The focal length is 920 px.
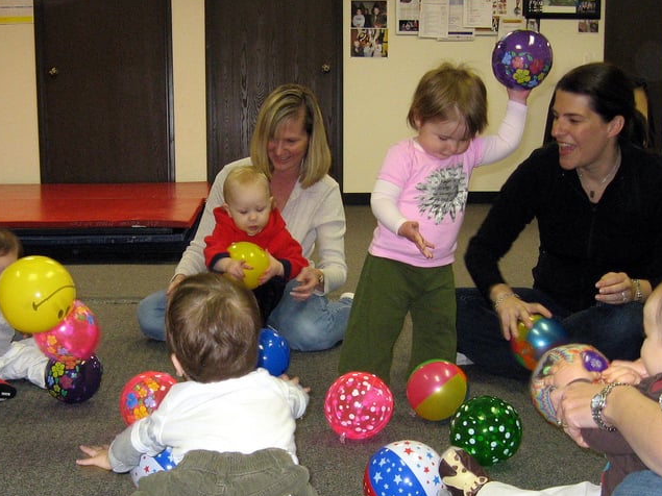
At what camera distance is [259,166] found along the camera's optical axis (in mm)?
3434

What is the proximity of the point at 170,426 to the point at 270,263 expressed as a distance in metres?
1.54

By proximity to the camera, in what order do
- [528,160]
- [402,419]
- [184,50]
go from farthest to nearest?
[184,50], [528,160], [402,419]

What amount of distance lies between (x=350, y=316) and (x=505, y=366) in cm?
59

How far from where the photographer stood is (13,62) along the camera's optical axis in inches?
320

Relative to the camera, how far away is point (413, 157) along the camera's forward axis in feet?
9.72

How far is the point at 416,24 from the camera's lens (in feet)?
27.2

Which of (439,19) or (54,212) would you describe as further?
(439,19)

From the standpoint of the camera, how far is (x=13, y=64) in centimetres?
813

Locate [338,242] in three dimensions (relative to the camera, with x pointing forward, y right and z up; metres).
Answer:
(3.61, 0.03, 0.02)

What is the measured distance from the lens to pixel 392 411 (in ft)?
8.93

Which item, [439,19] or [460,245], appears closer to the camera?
[460,245]

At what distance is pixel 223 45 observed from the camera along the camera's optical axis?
824 centimetres

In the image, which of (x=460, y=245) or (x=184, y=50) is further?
(x=184, y=50)

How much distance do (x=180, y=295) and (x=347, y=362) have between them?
1.29m

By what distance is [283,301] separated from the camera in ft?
11.7

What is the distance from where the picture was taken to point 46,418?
2702 mm

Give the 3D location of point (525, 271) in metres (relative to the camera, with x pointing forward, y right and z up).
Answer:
(5.20, 1.08, -0.13)

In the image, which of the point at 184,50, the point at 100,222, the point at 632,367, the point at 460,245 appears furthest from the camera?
the point at 184,50

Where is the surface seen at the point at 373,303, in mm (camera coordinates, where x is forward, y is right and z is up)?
(3008, 138, -183)

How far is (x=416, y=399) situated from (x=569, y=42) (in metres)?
6.49

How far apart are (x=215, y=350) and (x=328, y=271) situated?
1.70 meters

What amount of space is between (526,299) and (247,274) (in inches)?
37.9
